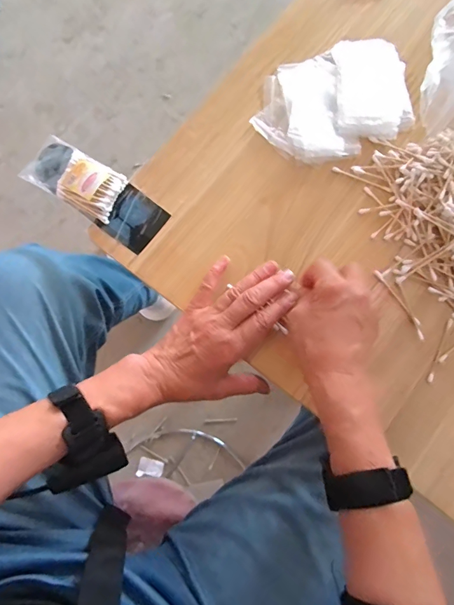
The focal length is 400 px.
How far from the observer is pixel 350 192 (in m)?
0.455

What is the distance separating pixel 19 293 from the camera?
0.433 m

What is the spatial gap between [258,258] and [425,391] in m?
0.222

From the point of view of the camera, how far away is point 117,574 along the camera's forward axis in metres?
0.323

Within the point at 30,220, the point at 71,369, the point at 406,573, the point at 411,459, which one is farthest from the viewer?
the point at 30,220

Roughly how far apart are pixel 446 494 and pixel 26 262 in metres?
0.505

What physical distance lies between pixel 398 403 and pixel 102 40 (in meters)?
1.200

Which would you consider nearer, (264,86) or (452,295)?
(452,295)

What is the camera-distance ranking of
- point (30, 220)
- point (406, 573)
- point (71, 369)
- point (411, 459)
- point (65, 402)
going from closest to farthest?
point (406, 573), point (65, 402), point (411, 459), point (71, 369), point (30, 220)

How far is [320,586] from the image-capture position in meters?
0.358

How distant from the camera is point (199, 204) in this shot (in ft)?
1.498

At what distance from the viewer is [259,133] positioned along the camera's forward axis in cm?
46.8

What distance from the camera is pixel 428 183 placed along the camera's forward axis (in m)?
0.431

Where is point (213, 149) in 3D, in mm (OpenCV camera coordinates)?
(-16, -181, 468)

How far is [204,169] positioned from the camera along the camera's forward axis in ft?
1.527

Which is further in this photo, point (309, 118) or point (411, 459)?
point (309, 118)

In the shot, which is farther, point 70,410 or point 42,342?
point 42,342

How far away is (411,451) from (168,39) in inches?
46.28

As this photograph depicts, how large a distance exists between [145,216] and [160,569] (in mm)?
363

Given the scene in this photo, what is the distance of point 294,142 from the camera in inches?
17.93

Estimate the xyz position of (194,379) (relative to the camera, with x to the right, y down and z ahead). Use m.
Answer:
(-0.031, 0.073, 0.377)

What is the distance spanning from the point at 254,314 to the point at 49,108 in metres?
0.995

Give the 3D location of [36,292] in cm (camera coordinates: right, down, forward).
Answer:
(-21.2, -1.2, 44.2)
